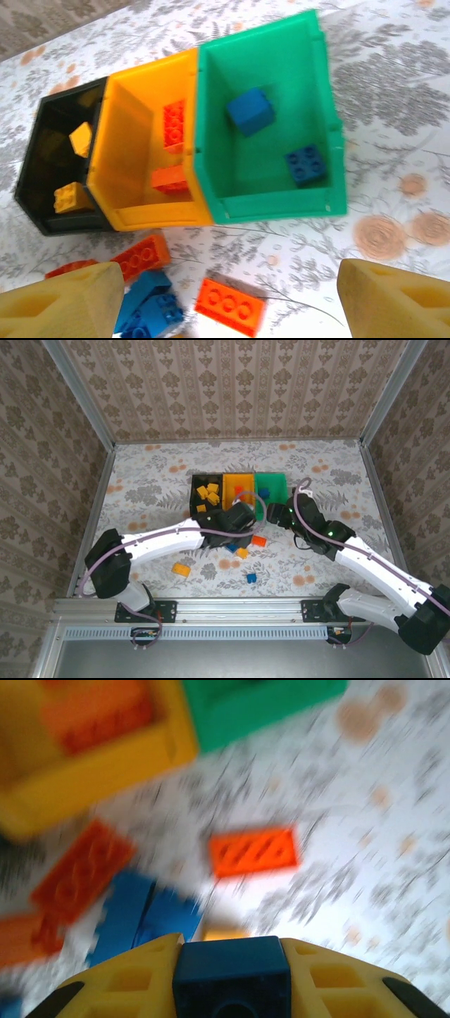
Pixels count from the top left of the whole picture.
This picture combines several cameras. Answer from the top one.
Aligning with the blue cube at pixel [251, 110]. Lateral correction? Vertical correction? Measure in mm. Reply in plain English. -> For the TCP to aim directly at the blue cube at pixel [251, 110], the required in-plane correction is 26 millimeters right and 5 millimeters up.
Is the black bin at pixel [38, 170] on the gripper's right or left side? Reply in plain English. -> The black bin at pixel [38, 170] is positioned to the gripper's left.
Forward distance along the gripper's pointing direction, fingertips to the black bin at pixel [38, 170]? Measure in mm. Reply in plain English. -> Depth-wise, along the approach, the black bin at pixel [38, 170] lies in front of the fingers by 246 millimeters.
After a 100 millimeters push forward along its pointing axis, is the end effector still shy of the blue cube at pixel [251, 110]? True or false? -> true
